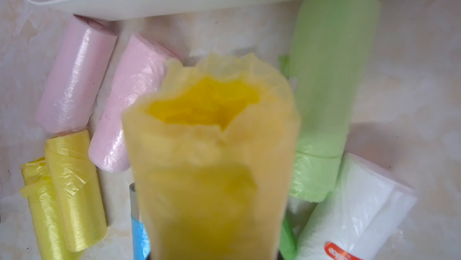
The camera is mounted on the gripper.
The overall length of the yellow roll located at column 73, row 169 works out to 12.6 centimeters.
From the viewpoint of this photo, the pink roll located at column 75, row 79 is 21.9 centimeters away.
